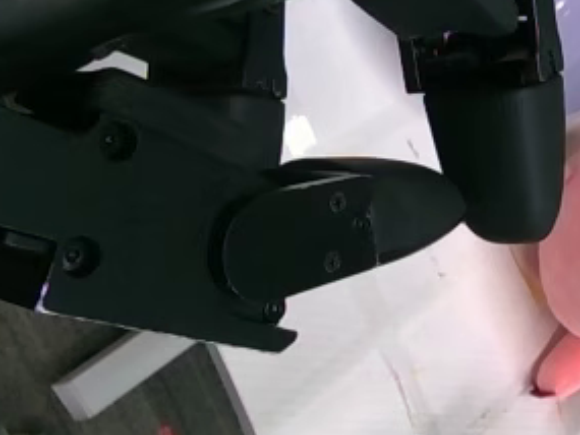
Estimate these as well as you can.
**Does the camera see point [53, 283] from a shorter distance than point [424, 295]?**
Yes.

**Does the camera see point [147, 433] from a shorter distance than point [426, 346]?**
No.

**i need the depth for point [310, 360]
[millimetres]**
367 mm.

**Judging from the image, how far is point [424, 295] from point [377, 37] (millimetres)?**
130 mm.

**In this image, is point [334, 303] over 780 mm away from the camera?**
No.

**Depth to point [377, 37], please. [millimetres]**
344 mm.

